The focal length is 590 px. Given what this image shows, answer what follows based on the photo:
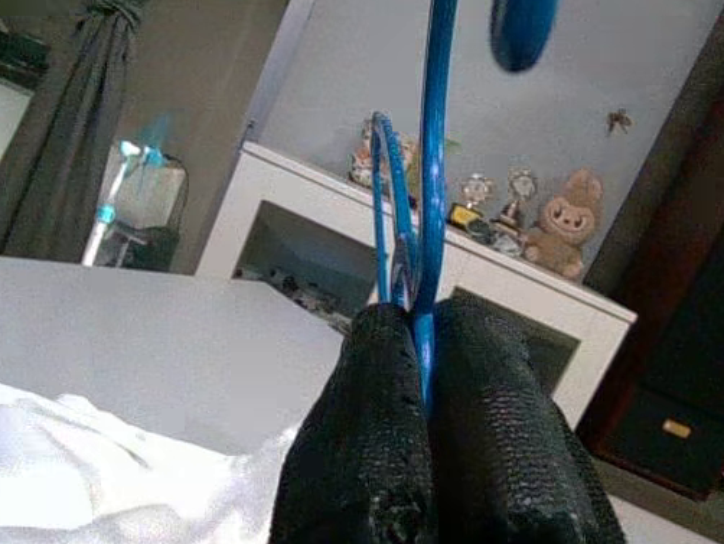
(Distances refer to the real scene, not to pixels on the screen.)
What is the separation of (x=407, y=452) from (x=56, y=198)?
143.2 centimetres

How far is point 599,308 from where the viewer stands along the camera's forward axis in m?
1.033

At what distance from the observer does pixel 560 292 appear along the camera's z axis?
1.034m

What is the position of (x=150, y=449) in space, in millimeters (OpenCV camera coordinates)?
(-125, 105, 346)

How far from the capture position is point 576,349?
104.6 centimetres

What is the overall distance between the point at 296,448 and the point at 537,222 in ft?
4.456

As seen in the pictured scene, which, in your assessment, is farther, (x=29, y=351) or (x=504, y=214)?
(x=504, y=214)

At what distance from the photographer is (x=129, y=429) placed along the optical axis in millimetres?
355

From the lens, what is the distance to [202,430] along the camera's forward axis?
0.442 metres

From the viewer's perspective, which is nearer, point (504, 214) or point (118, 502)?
point (118, 502)

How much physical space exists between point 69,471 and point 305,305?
81.5cm

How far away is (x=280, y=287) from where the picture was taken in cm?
109.6

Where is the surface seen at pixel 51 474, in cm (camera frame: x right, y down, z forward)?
(-14.6, 9.5, 27.5)

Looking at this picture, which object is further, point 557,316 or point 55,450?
point 557,316

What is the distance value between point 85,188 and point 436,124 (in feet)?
4.636

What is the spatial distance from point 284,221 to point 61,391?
68.5cm

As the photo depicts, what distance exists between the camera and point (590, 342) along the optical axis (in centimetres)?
104.1

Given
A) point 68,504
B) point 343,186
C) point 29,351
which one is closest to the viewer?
point 68,504

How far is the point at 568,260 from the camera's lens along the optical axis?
1313 mm

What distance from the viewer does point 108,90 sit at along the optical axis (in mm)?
1300

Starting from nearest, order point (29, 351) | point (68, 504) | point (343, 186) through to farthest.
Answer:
point (68, 504) → point (29, 351) → point (343, 186)

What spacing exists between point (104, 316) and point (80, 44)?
0.983m

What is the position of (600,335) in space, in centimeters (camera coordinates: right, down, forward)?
(42.7, 11.4, 103.8)
